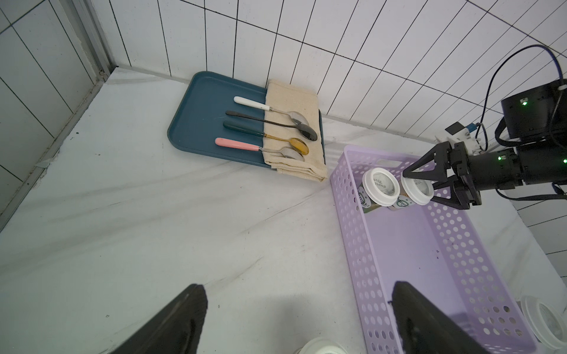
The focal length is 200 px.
Tell me the along-axis distance from the gripper's tips to the basket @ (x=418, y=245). 25.5 centimetres.
Tell me the along-axis distance from the gripper's tips to the dark blue tray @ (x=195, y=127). 32.9 centimetres.
Test item: indicate whether the dark blue tray is located left or right of the gripper. Left.
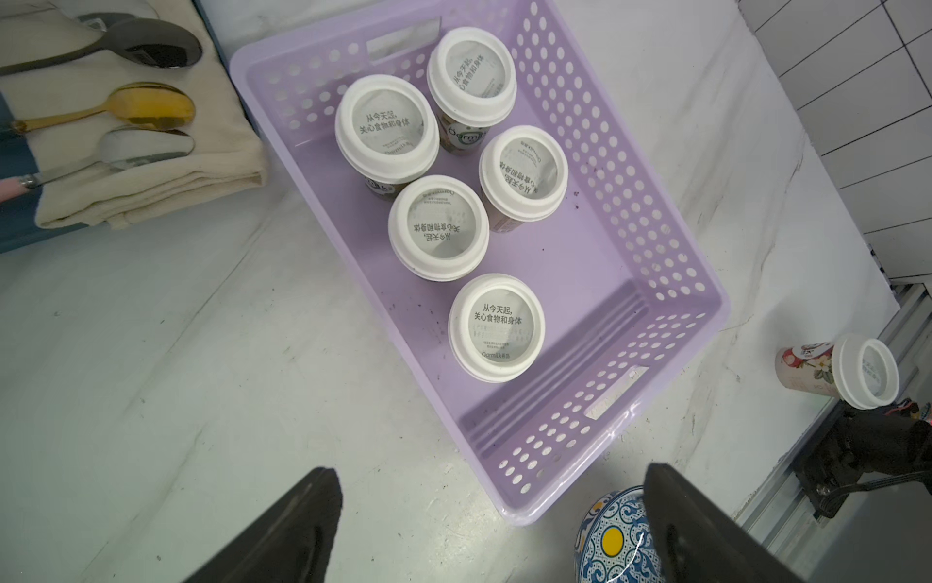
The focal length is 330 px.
Tell me the along-axis distance from the gripper's tips to the basket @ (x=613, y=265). 26.5 centimetres.
Tell me the along-axis distance from the gripper's tips to the yogurt lid @ (x=438, y=219). 16.1 centimetres.
Test item: indicate whether the yogurt cup @ (x=386, y=124) is located left or right of the gripper. Left.
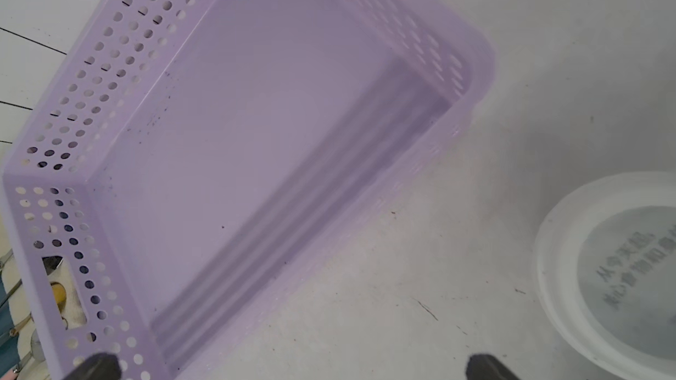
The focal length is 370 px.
Tell me the along-axis distance from the gripper's tips to the yogurt lid @ (x=674, y=281). 3.8 centimetres.
Tell me the along-axis distance from the gripper's tips to the lilac basket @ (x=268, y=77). 24.1 centimetres.
Test item: indicate whether the lilac basket is located left or right of the gripper. Left.
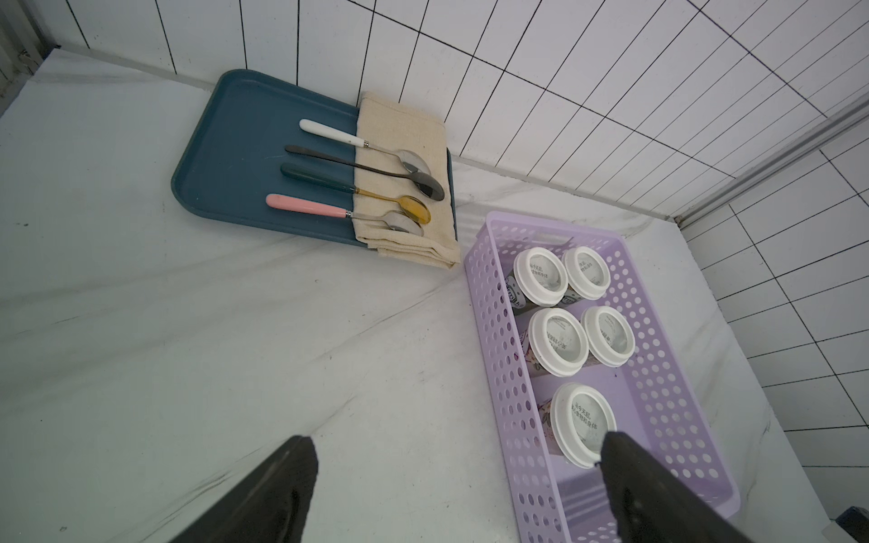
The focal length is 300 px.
Tell me the along-axis distance from the gripper's tips to the dark blue tray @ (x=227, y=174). 28.2 centimetres.
Tell me the along-axis distance from the gripper's tips to the beige cloth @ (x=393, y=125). 42.7 centimetres.
Test item: indicate whether the dark blue tray is located left or right of the gripper. Left.
